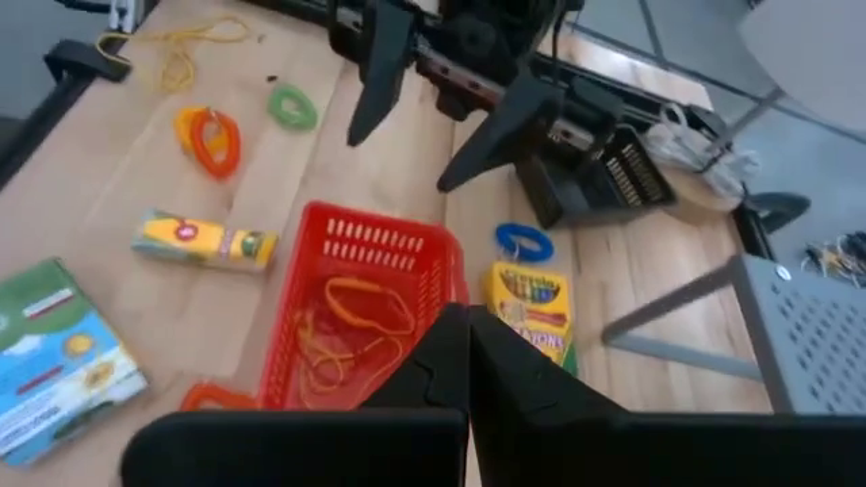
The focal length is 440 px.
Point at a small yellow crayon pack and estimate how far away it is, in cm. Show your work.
Position in the image: (176, 237)
Edges: (140, 229), (271, 255)
Size in the image = sqrt((271 - 140)^2 + (255 - 229)^2) = 134 px
Physical size: about 9.2 cm
Depth = focal length * physical size / size in the image = 440 * 9.2 / 134 = 30.2 cm
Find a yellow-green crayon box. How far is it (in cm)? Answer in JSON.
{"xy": [528, 291], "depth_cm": 37.9}
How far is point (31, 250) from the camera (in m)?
0.30
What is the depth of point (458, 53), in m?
0.25
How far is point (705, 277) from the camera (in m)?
0.31
